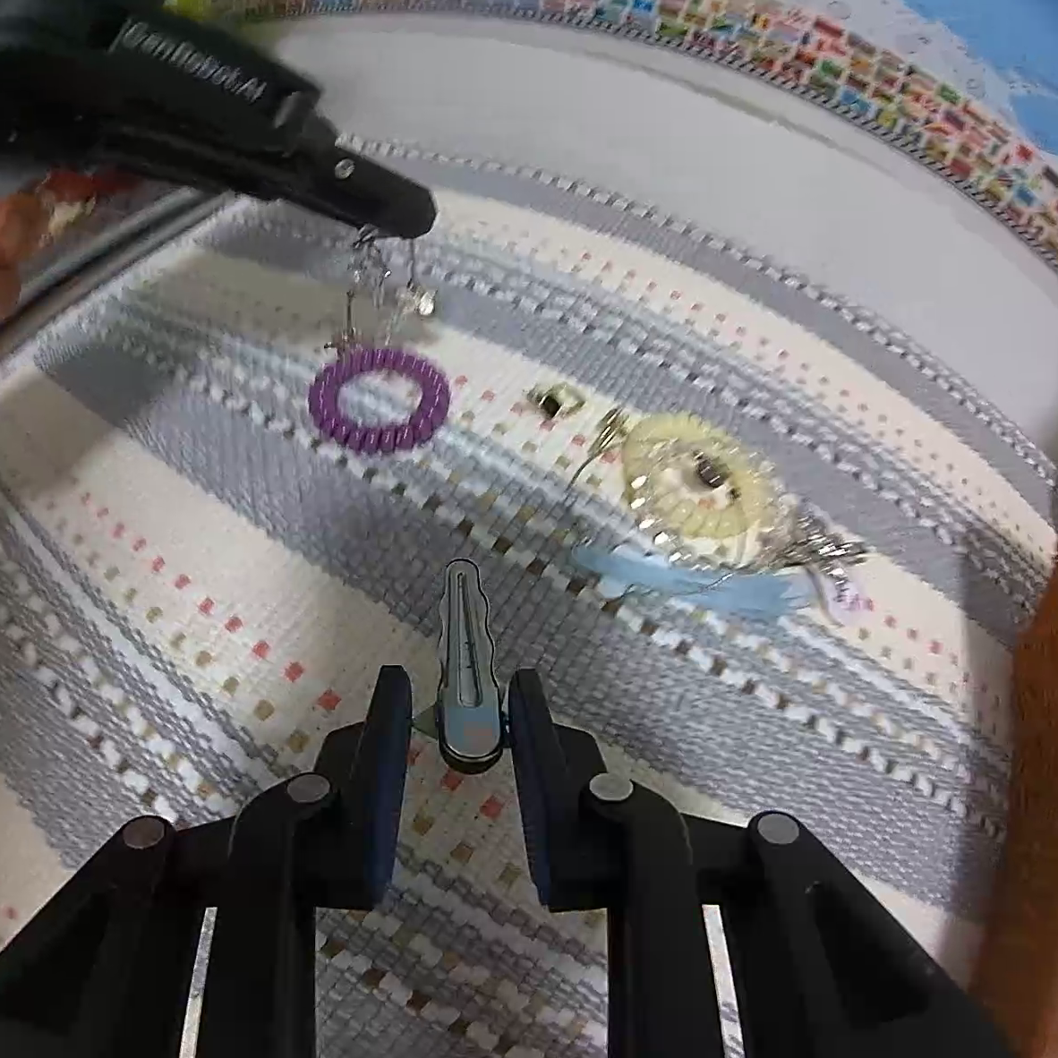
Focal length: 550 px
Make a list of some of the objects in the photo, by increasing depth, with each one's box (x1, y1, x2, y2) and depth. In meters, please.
yellow spiral hair tie: [622, 414, 783, 563]; 0.172 m
purple spiral hair tie: [308, 347, 450, 454]; 0.199 m

